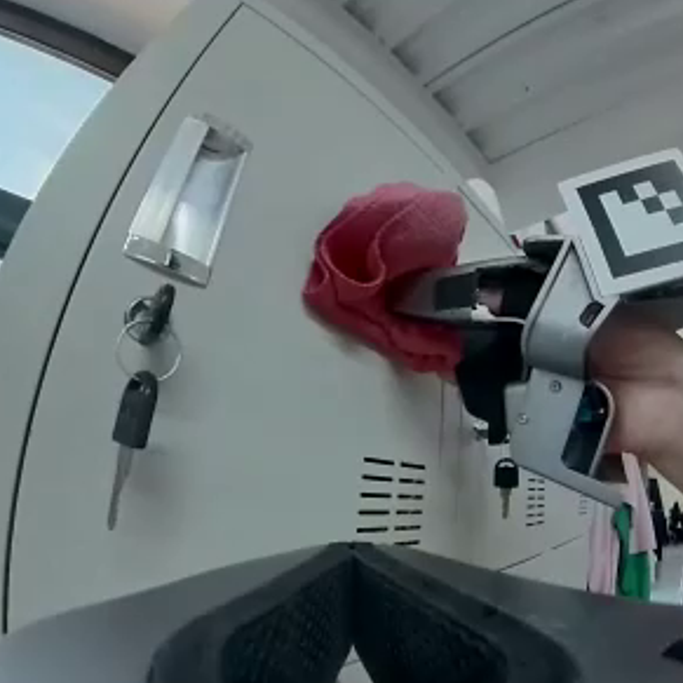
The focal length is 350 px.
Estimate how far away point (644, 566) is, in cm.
100.9
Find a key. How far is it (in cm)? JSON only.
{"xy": [137, 407], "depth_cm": 10.7}
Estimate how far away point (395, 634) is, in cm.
8.3
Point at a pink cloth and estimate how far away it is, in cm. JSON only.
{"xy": [397, 231], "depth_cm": 18.6}
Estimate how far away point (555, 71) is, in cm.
96.6
